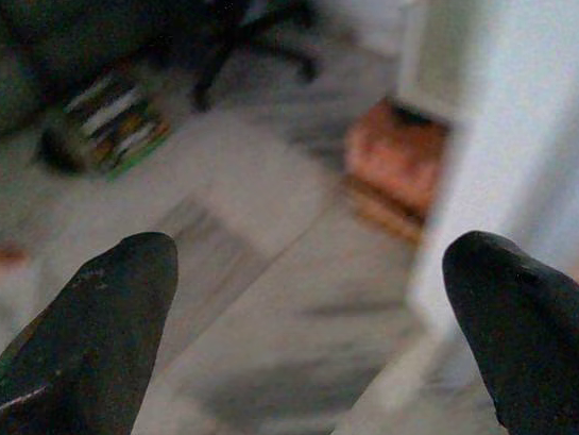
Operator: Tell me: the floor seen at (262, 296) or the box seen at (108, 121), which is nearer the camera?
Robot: the floor
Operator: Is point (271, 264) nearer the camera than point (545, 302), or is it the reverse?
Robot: point (545, 302)
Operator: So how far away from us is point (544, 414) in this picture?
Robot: 6.7 centimetres
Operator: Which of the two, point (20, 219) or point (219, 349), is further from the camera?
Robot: point (20, 219)
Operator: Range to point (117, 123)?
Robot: 101.0 centimetres
